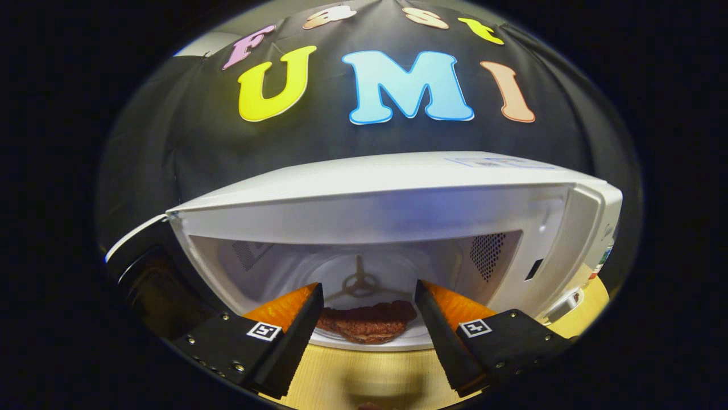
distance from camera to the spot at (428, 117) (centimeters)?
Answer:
Roughly 42.3 centimetres.
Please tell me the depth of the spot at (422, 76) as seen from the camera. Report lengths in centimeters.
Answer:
Roughly 37.1 centimetres.
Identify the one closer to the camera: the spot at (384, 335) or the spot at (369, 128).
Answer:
The spot at (384, 335).
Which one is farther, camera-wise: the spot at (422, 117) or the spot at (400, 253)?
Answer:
The spot at (422, 117).
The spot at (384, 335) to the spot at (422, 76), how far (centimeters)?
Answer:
Roughly 64.0 centimetres.
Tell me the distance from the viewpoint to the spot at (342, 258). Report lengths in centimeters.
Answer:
Roughly 33.9 centimetres.
